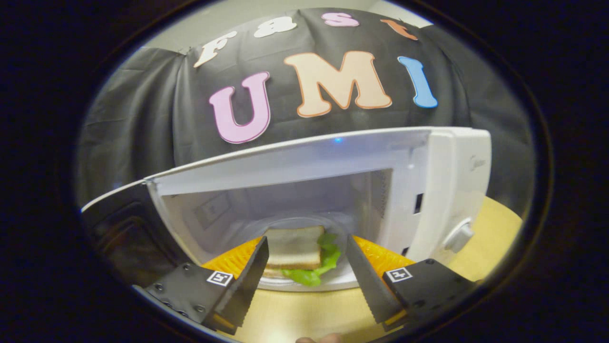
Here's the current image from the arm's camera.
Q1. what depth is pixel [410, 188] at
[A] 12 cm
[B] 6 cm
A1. A

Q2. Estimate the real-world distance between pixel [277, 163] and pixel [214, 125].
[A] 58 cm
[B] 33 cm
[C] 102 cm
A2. A

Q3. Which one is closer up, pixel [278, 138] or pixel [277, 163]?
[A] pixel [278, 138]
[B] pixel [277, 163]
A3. B

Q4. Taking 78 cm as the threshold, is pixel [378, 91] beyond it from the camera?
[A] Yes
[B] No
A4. B

